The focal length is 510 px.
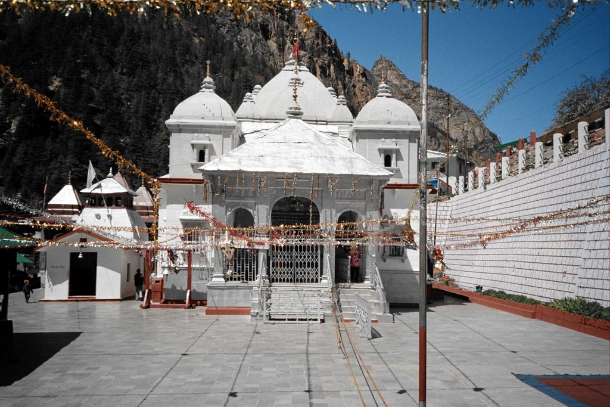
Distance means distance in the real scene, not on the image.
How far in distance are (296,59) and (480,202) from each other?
41.9ft

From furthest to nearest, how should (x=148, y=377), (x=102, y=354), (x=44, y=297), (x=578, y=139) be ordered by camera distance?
(x=44, y=297), (x=578, y=139), (x=102, y=354), (x=148, y=377)

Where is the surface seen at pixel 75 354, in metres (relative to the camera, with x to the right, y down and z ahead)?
(-5.15, 3.40, 11.49)

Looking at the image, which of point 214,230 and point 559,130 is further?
point 559,130

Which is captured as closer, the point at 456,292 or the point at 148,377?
the point at 148,377

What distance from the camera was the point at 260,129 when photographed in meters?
27.0

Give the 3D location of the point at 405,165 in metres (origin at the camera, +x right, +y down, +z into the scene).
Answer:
(4.73, -1.77, 24.12)

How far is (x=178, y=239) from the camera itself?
72.9ft

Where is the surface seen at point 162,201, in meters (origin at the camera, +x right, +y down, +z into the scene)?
(-6.54, -0.11, 23.48)

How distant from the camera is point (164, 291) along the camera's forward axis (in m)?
20.8

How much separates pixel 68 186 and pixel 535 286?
4015 cm

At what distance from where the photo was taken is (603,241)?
582 inches

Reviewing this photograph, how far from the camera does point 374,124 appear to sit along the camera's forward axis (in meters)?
24.2

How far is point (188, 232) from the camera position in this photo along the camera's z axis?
19.5 metres

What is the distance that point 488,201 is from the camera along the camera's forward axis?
26.6 metres

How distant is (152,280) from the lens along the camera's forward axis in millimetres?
22438

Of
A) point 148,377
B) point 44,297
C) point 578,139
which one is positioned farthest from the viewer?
point 44,297

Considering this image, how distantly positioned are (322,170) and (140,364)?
32.9ft

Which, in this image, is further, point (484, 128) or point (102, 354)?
point (102, 354)

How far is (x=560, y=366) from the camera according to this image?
34.7 feet

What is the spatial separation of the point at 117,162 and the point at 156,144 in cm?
6615

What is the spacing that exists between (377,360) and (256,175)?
943 centimetres

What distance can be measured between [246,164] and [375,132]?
26.1 ft
